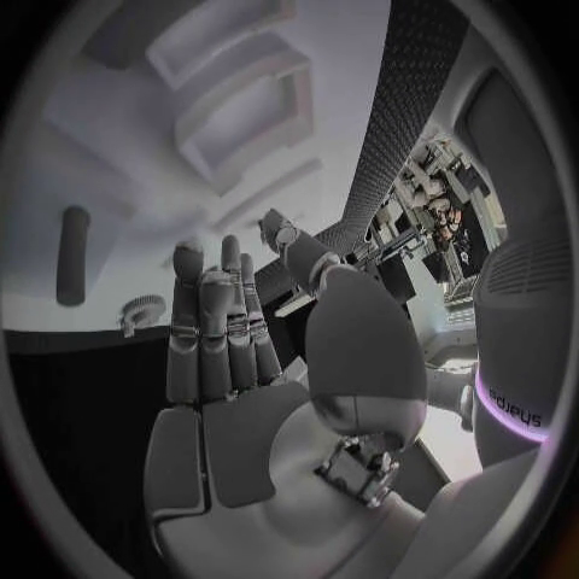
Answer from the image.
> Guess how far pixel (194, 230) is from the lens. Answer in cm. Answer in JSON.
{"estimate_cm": 12.7}
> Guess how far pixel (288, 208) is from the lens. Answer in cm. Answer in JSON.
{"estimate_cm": 16.7}
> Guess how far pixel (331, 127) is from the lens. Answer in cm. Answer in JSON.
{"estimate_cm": 9.7}
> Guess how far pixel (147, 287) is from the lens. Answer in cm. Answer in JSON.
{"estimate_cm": 14.8}
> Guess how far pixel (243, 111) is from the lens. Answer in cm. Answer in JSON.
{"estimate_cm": 6.5}
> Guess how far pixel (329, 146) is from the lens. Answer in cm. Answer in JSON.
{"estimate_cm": 11.4}
